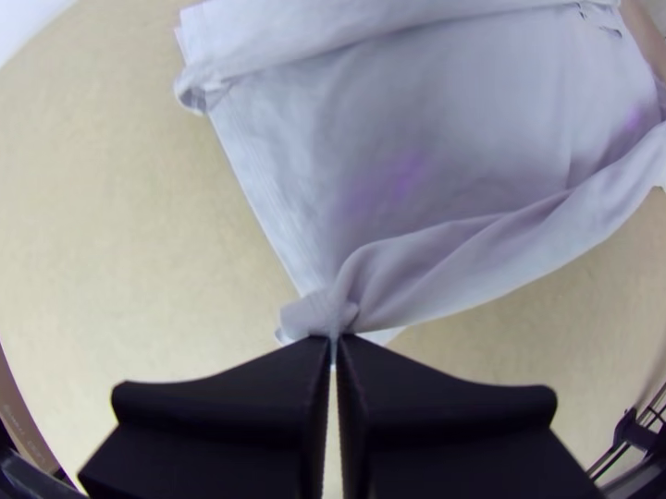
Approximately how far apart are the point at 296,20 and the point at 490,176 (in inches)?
7.34

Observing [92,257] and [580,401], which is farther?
[580,401]

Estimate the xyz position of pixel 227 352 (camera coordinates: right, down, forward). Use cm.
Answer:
(-7.1, 6.9, 19.8)

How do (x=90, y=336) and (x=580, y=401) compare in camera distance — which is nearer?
(x=90, y=336)

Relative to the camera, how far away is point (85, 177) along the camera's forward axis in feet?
0.631

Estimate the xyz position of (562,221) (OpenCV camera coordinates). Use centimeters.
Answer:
(15.8, -2.0, 17.8)

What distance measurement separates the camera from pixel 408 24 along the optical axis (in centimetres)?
20.2

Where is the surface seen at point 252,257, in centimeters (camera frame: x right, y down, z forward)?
(-5.2, 0.5, 20.1)

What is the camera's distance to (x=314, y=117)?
0.672 feet

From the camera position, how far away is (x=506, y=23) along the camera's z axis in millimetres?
212

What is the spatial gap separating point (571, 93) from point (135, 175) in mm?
371

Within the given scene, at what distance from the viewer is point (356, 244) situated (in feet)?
0.672

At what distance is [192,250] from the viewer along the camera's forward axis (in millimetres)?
198

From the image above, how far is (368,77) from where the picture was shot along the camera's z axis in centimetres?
20.7

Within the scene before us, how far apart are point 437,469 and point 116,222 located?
0.241m

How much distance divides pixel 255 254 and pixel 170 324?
7.9cm

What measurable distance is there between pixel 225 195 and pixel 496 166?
191 millimetres

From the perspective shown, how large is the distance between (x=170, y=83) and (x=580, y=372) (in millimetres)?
435

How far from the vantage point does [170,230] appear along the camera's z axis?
198mm

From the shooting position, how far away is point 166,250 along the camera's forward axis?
0.197 m
